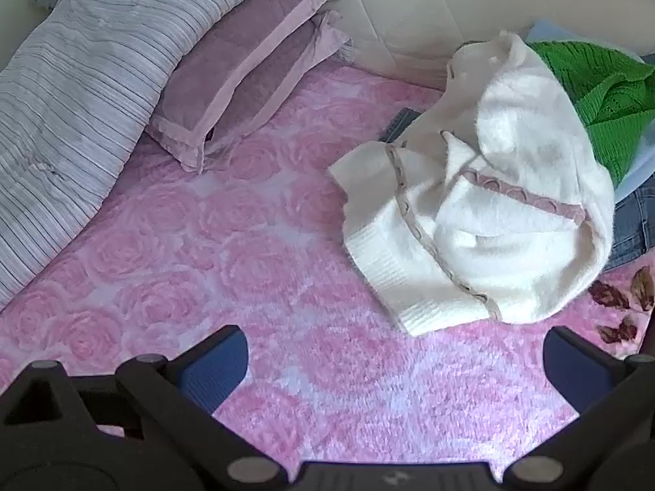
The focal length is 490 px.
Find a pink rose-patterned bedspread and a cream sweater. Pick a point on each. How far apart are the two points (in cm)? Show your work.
Pink rose-patterned bedspread: at (183, 254), depth ~ 71.2 cm
Cream sweater: at (486, 211), depth ~ 55.3 cm
Gap across the image ~ 44.2 cm
Depth gap = 71.2 - 55.3 = 15.9 cm
Straight-line distance = sqrt(gap across the image**2 + depth gap**2) = sqrt(44.2**2 + 15.9**2) = 47.0 cm
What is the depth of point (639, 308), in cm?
60.3
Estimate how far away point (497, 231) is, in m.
0.560
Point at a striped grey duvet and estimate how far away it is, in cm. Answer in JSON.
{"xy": [16, 181], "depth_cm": 68.0}
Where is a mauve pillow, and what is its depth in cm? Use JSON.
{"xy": [201, 87], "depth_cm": 79.3}
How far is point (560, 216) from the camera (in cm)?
52.0
